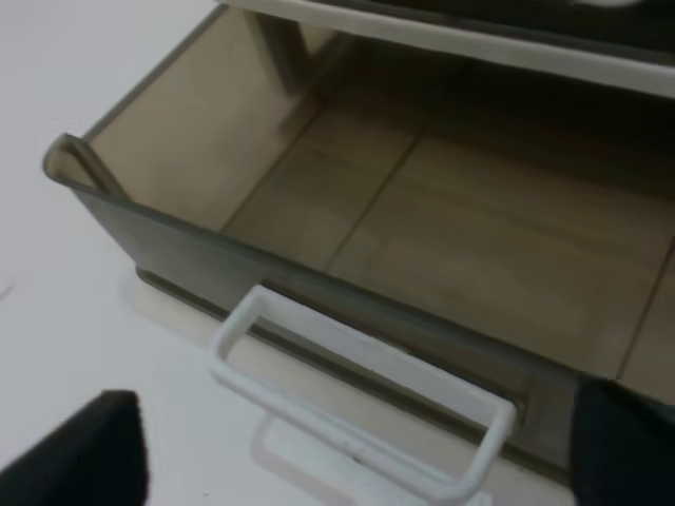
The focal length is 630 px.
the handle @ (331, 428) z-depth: 0.212 metres
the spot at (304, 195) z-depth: 0.358 metres
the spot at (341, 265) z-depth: 0.323 metres
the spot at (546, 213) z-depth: 0.315 metres
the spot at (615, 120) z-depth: 0.342 metres
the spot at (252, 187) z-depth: 0.370 metres
